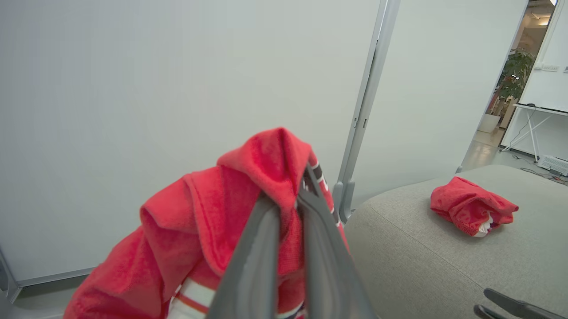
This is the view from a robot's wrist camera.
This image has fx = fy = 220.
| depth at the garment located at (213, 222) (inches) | 3.8 |
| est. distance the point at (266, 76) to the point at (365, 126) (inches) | 17.6 |
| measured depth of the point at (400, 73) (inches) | 31.2 |
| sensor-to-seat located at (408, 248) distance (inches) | 17.8 |
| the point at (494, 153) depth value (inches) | 123.4 |
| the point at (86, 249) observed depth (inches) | 20.2 |
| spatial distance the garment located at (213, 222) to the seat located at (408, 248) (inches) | 19.5 |
